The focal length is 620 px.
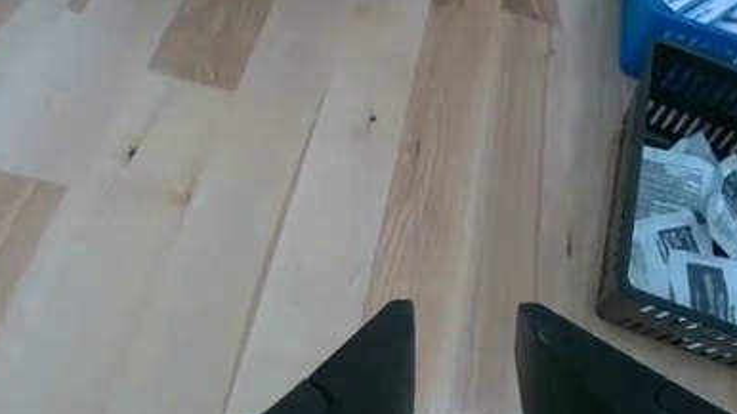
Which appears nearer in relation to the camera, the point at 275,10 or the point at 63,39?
the point at 63,39

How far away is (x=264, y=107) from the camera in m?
0.315

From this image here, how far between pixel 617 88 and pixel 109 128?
0.277 m

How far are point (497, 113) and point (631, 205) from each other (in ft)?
0.334

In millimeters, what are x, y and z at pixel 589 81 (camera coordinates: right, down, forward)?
(131, -74, 359)

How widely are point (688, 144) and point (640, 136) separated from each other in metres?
0.074

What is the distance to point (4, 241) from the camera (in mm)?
262

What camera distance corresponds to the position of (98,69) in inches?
12.34

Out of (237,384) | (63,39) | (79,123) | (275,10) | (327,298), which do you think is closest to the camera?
(237,384)

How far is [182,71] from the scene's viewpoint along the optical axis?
12.61 inches

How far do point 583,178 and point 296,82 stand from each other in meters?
0.158

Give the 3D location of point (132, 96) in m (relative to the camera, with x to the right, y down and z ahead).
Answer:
(-0.113, -0.053, 0.308)

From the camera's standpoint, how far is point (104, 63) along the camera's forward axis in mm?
315

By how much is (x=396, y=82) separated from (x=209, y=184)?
115 mm

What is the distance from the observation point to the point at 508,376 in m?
0.259

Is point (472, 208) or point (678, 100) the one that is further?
point (678, 100)

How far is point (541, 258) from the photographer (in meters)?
0.292

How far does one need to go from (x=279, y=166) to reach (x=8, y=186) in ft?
0.376

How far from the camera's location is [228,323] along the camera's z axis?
25.6cm

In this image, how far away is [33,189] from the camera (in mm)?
276

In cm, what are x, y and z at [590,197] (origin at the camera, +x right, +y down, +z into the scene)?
(11.6, -0.5, 31.5)

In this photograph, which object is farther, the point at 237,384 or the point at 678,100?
the point at 678,100

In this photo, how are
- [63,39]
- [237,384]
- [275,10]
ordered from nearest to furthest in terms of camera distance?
1. [237,384]
2. [63,39]
3. [275,10]
